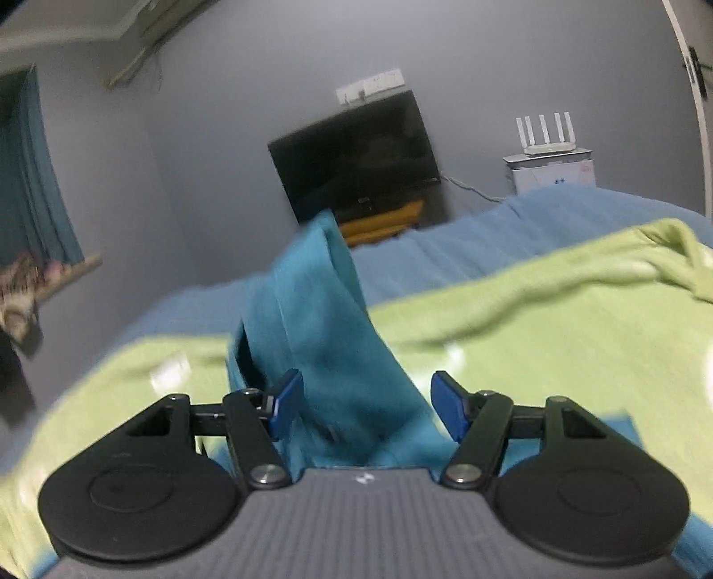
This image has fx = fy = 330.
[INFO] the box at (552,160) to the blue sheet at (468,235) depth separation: 56.2 centimeters
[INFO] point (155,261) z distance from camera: 194.6 centimeters
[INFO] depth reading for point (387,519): 4.6 centimeters
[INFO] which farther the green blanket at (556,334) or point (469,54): Point (469,54)
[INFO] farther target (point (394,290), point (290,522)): Point (394,290)
